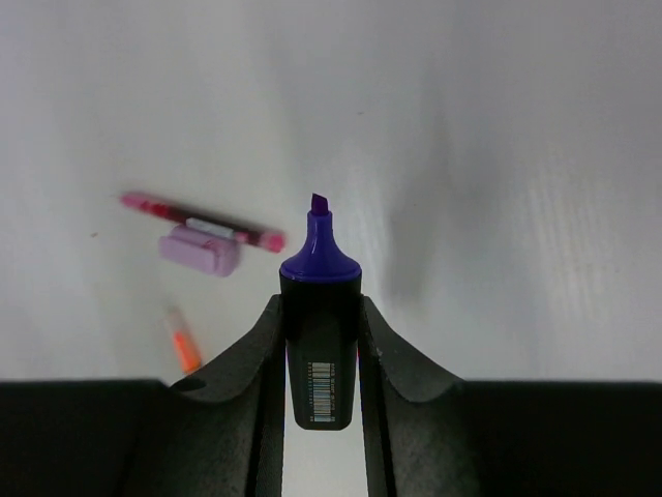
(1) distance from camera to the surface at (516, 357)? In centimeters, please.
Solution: The depth is 19.4 cm.
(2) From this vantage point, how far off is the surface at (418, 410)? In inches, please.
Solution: Looks like 1.8 in.
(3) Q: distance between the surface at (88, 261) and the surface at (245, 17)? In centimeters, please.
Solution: About 20.4 cm.
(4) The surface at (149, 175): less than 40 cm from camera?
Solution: yes
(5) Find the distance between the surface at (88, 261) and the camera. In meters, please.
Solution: The surface at (88, 261) sits about 0.290 m away.
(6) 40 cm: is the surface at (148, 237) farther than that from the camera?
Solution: no
